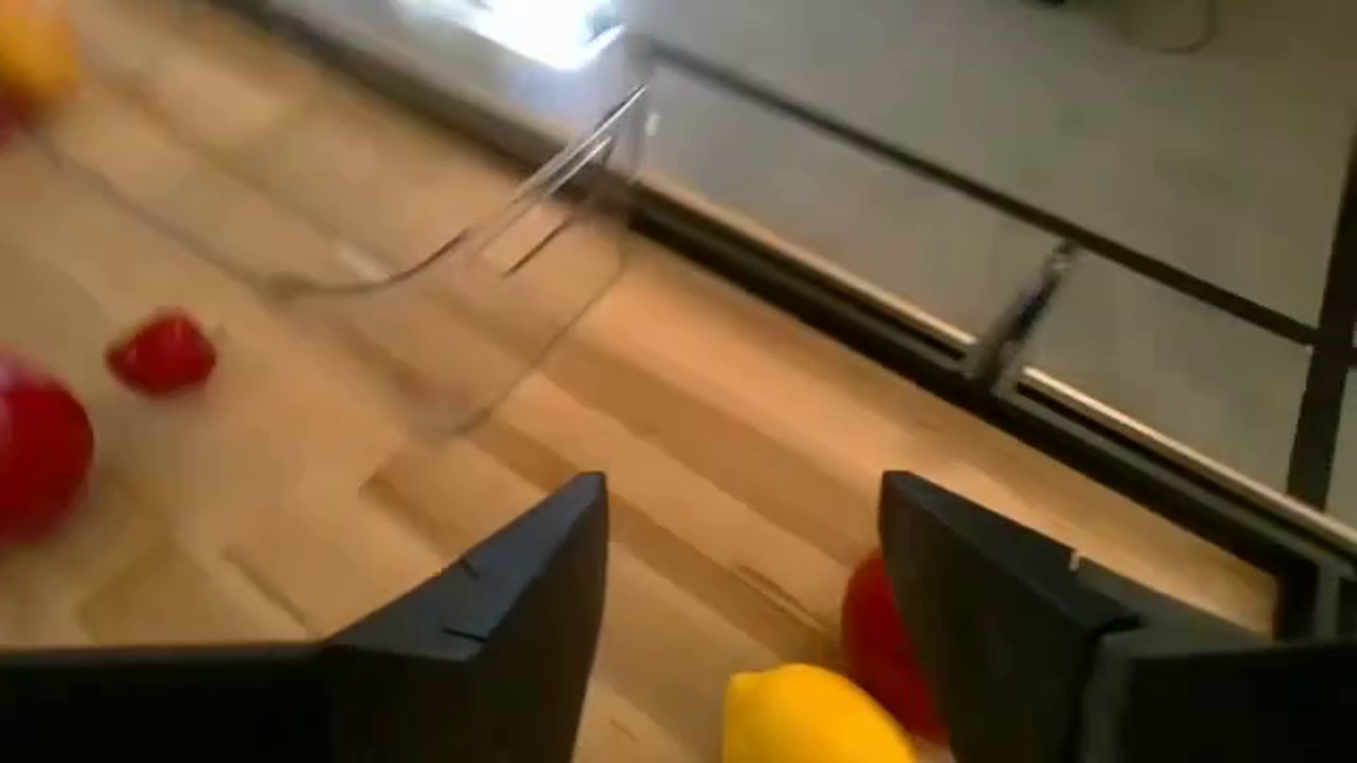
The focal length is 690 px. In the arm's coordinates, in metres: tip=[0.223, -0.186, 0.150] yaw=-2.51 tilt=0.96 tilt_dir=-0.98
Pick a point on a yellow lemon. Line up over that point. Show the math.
Yellow lemon: pixel (802, 719)
Where the gripper would land: (700, 695)
Gap right in the picture: about 0.029 m
Gap up in the picture: about -0.013 m
Picture right, in the arm's axes = (cos(yaw), sin(yaw)) = (cos(-2.51), sin(-2.51)) = (-0.807, -0.590)
Picture up, in the arm's axes = (-sin(yaw), cos(yaw)) = (0.590, -0.807)
Move = gap right * picture right + gap up * picture up = 0.029 * (-0.807, -0.590) + (-0.013) * (0.590, -0.807) = (-0.031, -0.007) m
Goal = tip + move = (0.223, -0.186) + (-0.031, -0.007) = (0.192, -0.193) m
Length of the move = sqrt((-0.031)^2 + (-0.007)^2) = 0.032 m
Lined up before the move (within 0.02 m)? 0.032 >= 0.02, so no
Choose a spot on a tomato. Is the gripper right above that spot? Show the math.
Tomato: pixel (45, 420)
Where the gripper would land: (700, 695)
Gap right in the picture: about -0.230 m
Gap up in the picture: about 0.077 m
Picture right, in the arm's axes = (cos(yaw), sin(yaw)) = (cos(-2.51), sin(-2.51)) = (-0.807, -0.590)
Picture up, in the arm's axes = (-sin(yaw), cos(yaw)) = (0.590, -0.807)
Move = gap right * picture right + gap up * picture up = -0.230 * (-0.807, -0.590) + 0.077 * (0.590, -0.807) = (0.231, 0.074) m
Goal = tip + move = (0.223, -0.186) + (0.231, 0.074) = (0.454, -0.112) m
Length of the move = sqrt(0.231^2 + 0.074^2) = 0.243 m
Lined up (within 0.02 m)? 0.243 >= 0.02, so no
